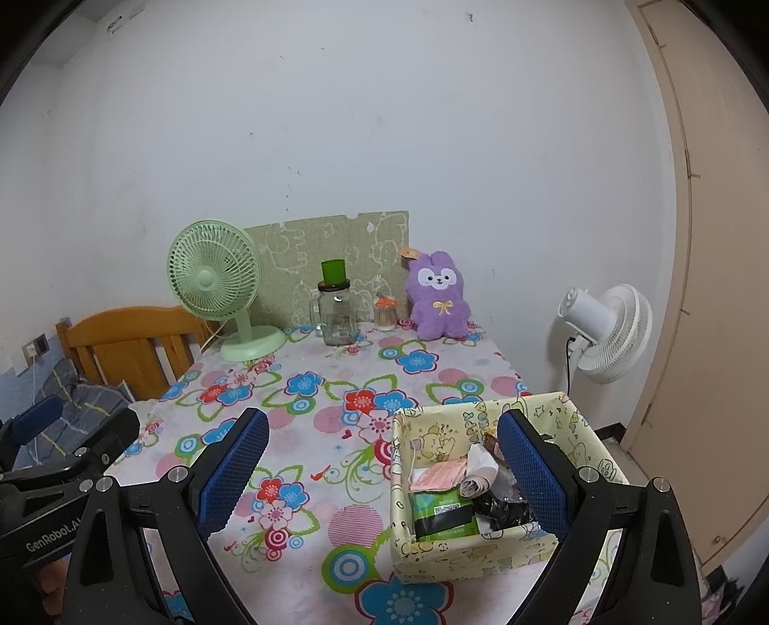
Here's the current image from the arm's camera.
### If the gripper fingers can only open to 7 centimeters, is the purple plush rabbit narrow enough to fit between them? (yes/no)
No.

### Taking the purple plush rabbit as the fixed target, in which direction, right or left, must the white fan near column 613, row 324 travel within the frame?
left

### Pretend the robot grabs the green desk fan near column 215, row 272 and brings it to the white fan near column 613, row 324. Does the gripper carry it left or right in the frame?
right

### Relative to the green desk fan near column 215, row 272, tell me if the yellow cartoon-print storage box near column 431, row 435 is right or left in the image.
right

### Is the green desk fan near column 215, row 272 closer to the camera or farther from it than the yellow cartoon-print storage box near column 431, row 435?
farther

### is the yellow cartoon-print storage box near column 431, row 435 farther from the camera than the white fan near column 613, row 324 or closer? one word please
closer

